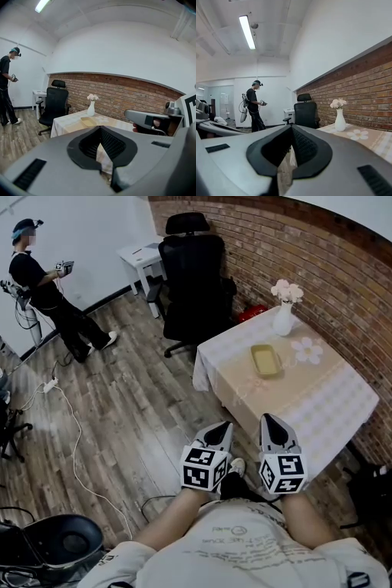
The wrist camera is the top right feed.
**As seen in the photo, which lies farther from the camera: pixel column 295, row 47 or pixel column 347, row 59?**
Pixel column 295, row 47

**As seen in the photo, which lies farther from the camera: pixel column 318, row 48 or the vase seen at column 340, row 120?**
Pixel column 318, row 48

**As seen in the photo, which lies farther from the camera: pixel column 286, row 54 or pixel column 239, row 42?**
Pixel column 286, row 54

